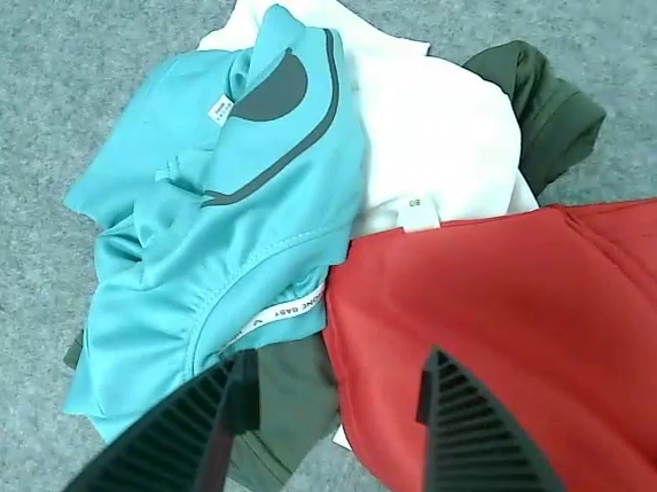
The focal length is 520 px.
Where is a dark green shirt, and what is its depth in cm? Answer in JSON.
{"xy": [542, 98], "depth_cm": 27.0}
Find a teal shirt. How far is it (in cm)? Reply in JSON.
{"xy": [221, 207], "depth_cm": 21.2}
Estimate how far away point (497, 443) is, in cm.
9.4
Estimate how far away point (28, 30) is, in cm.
31.6
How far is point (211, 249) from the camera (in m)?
0.235
